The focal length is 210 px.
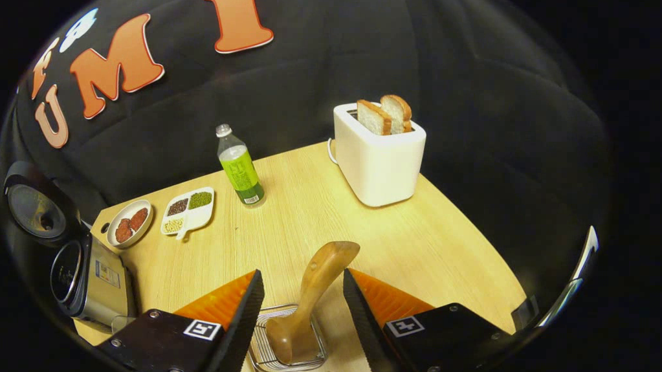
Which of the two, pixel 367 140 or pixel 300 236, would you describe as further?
pixel 300 236

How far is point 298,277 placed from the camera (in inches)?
11.89

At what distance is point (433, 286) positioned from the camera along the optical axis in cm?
26.1

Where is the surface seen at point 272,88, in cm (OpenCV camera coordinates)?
(-15.2, -30.7, 49.6)

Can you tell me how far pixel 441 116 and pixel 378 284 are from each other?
67.4 centimetres

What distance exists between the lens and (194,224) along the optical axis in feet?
1.30

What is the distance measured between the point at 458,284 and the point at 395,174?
0.24 m

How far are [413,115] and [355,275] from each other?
731 millimetres

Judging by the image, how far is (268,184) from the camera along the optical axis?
1.669 feet

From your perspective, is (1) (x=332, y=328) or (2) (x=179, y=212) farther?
(2) (x=179, y=212)

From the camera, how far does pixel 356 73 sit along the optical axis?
0.54 meters

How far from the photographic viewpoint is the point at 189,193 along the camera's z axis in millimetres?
485

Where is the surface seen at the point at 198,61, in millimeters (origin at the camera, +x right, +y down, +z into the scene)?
(-329, -373, 362)

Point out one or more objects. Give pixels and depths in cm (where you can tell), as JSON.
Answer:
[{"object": "wooden spoon", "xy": [314, 288]}, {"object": "round plate", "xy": [129, 223], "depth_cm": 38.8}, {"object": "chopstick holder", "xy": [288, 359]}, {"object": "table", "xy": [433, 248], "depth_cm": 31.9}]

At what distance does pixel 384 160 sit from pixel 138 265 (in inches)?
23.79

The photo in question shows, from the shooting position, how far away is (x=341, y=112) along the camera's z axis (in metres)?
0.41

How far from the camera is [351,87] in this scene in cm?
56.5

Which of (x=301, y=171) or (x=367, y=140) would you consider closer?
(x=367, y=140)
